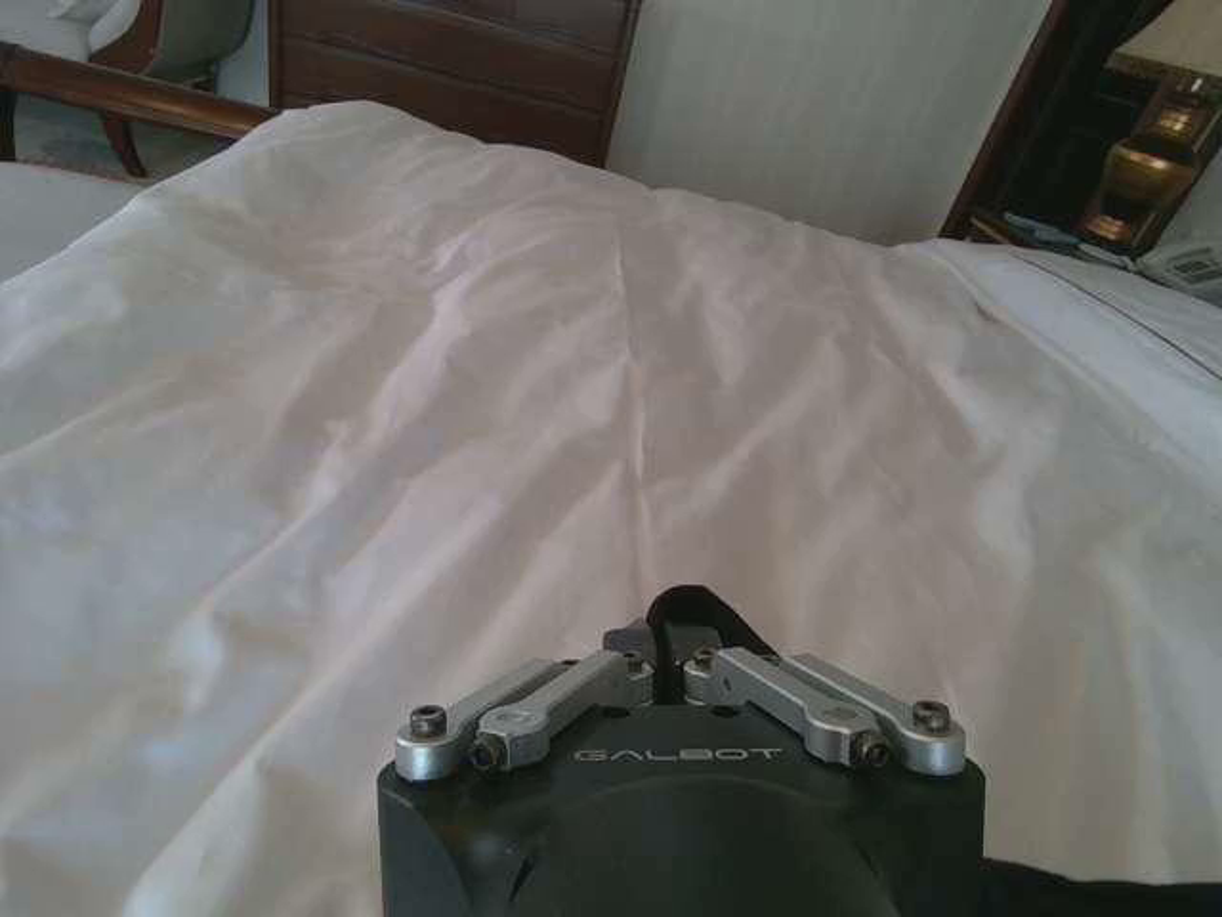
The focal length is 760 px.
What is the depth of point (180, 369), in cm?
48.6
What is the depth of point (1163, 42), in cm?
176.6
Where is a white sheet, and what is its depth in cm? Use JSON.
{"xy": [379, 411], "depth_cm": 51.5}
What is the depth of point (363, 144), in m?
1.020
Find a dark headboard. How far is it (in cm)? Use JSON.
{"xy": [503, 71], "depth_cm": 243.5}
